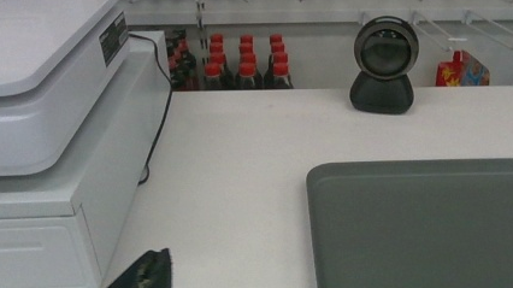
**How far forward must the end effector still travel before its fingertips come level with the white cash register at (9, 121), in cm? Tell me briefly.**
The white cash register at (9, 121): 22.2 cm.

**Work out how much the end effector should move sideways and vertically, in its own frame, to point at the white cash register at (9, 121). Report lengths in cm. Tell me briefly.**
Move 20.2 cm left and 7.9 cm down.

